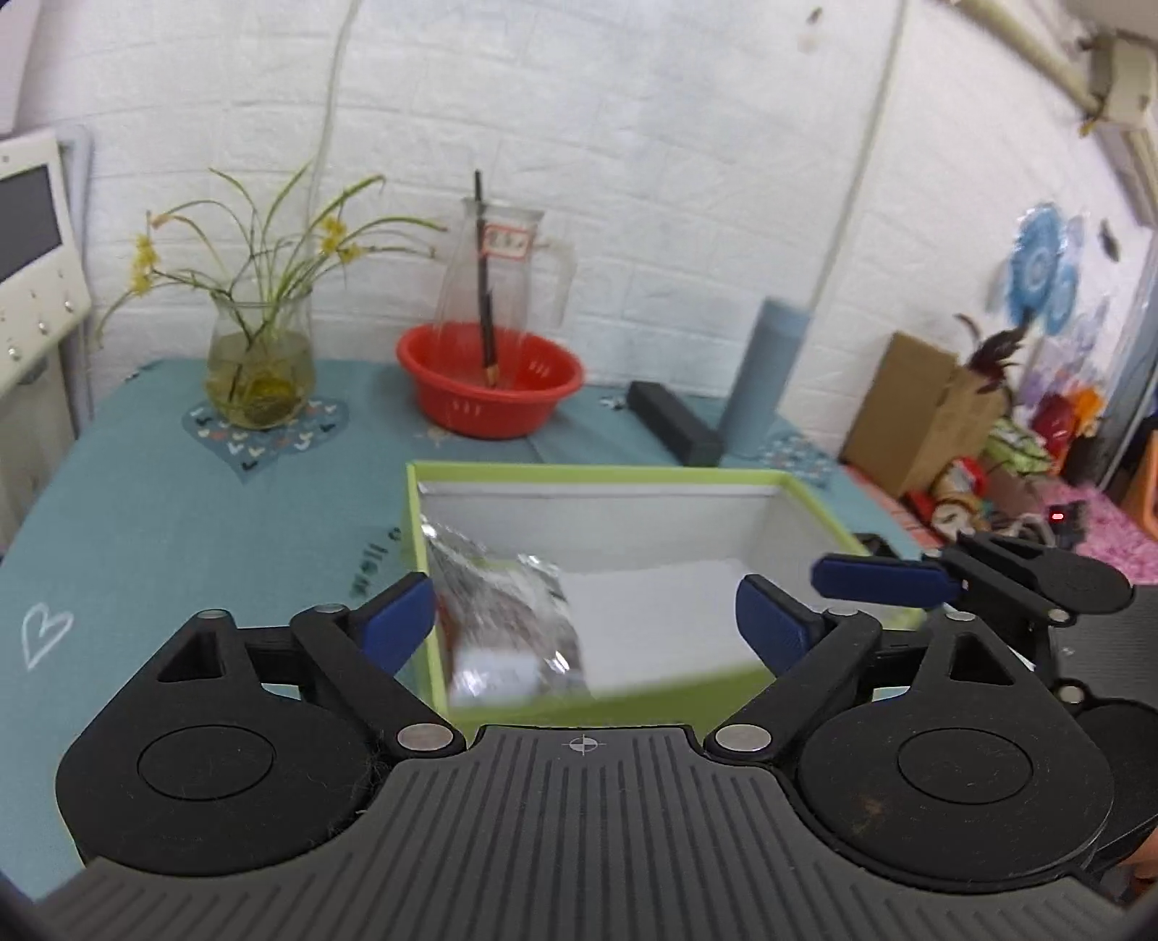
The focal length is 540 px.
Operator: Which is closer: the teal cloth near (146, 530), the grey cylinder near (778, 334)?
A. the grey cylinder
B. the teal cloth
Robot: B.
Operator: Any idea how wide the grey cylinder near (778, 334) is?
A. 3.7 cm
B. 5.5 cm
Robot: B.
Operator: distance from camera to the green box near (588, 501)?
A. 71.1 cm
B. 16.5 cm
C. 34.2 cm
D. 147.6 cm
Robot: C.
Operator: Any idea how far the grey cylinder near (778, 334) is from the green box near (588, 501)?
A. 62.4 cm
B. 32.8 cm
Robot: B.
